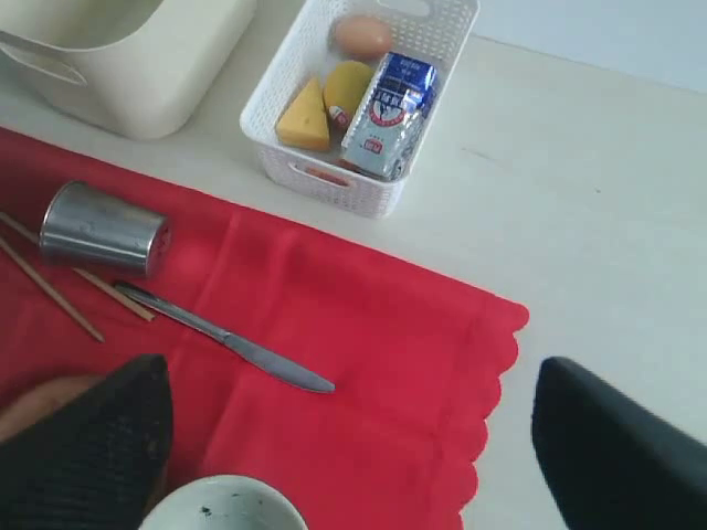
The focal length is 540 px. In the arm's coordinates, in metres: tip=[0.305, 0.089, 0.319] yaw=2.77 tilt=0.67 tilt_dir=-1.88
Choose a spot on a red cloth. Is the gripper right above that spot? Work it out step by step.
Red cloth: at (413, 345)
Where the gripper would land: (358, 410)
Offset right in the picture ≈ 0.045 m
Offset up in the picture ≈ 0.052 m
Picture right, in the arm's axes = (cos(yaw), sin(yaw)) = (cos(2.77), sin(2.77)) = (-0.932, 0.363)
Picture up, in the arm's axes = (-sin(yaw), cos(yaw)) = (-0.363, -0.932)
Move = offset right * picture right + offset up * picture up = 0.045 * (-0.932, 0.363) + 0.052 * (-0.363, -0.932) = (-0.061, -0.032) m
Target = tip + move = (0.305, 0.089) + (-0.061, -0.032) = (0.244, 0.057) m
Length of the move = sqrt((-0.061)^2 + (-0.032)^2) = 0.069 m
Lined up (within 0.02 m)? 0.069 >= 0.02, so no
